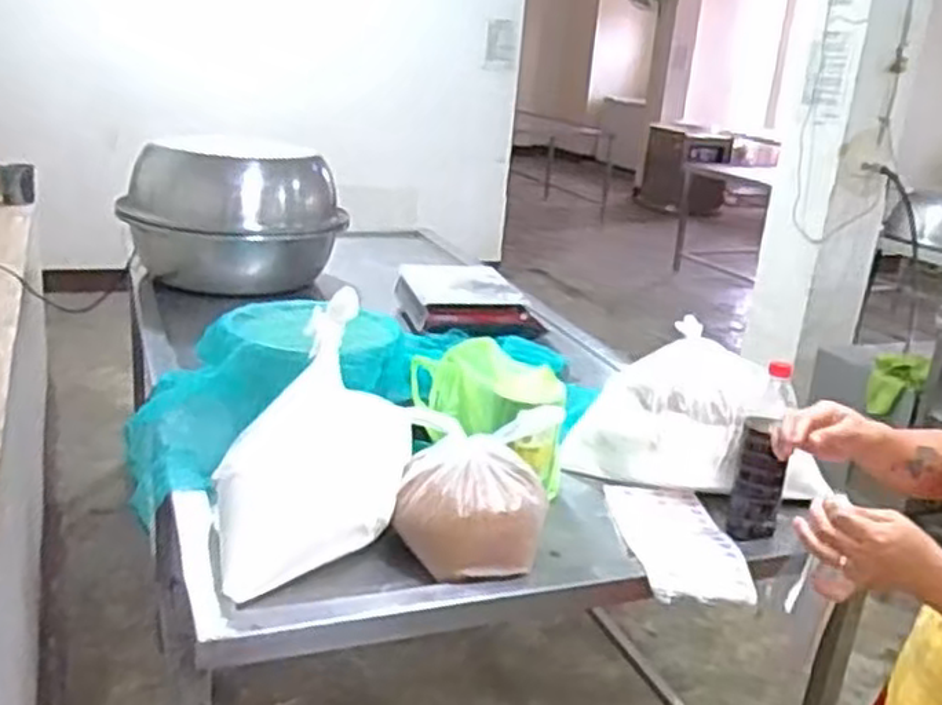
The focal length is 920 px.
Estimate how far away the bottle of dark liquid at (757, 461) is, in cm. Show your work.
Endpoints: (778, 361), (748, 540)
Physical size: about 27.8 cm
Size in the image = sqrt((778 - 748)^2 + (540 - 361)^2) = 181 px
Depth = focal length * physical size / size in the image = 920 * 27.8 / 181 = 141.3 cm
